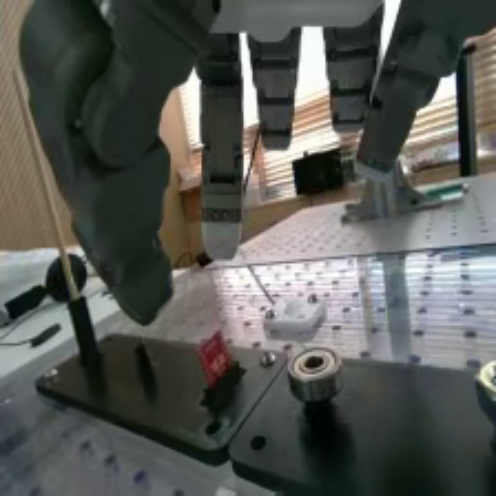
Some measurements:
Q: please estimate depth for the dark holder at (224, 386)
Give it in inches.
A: Around 6.4 in.
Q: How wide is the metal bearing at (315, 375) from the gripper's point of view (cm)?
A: Roughly 2.0 cm.
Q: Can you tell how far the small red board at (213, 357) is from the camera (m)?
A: Its depth is about 0.167 m.
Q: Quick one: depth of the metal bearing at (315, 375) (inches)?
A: About 4.9 in from the camera.
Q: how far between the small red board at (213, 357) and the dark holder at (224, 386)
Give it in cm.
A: It's about 1.3 cm.
